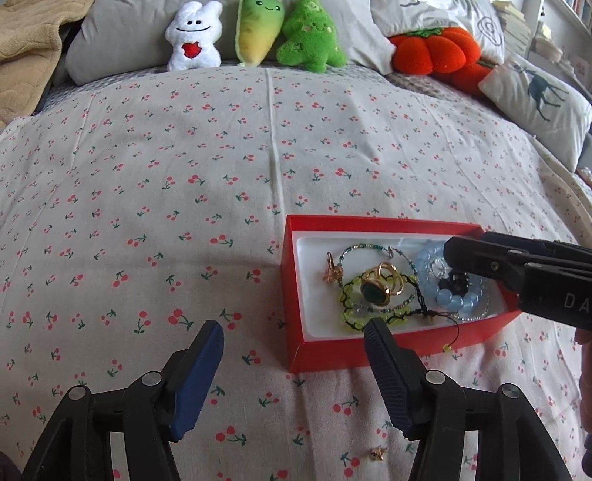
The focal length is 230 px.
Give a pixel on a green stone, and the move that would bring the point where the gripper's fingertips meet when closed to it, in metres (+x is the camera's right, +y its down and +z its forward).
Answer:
(374,292), offset (0.049, -0.008, 0.033)

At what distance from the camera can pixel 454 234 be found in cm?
21.5

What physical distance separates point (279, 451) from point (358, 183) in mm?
263

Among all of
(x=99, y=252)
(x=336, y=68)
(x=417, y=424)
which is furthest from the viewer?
(x=336, y=68)

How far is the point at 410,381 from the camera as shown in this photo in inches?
2.69

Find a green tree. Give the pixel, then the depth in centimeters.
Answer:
(313, 35), 46.0 centimeters

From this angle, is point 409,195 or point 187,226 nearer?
point 187,226

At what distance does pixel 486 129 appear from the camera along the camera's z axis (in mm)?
424

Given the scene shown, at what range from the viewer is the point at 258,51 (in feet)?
1.56

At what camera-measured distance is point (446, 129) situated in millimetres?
407

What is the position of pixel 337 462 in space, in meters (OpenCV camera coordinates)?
(0.026, 0.136, 0.132)

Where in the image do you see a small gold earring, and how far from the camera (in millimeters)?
[377,453], 137 millimeters

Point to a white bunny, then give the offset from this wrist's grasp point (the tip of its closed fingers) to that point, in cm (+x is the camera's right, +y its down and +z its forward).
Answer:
(192, 37), offset (-21.6, -47.7, 28.2)

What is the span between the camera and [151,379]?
6.9 centimetres

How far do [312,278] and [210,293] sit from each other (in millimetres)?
77

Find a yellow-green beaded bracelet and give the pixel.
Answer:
(350,318)

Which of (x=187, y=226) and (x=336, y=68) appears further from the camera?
(x=336, y=68)

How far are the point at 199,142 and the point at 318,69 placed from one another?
0.38m

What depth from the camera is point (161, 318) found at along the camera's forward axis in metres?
0.17

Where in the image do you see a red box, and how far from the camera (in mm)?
[296,296], 150 mm

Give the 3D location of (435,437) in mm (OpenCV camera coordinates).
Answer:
(33, 44, 46)

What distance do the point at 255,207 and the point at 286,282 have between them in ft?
0.31

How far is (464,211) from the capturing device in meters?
0.29
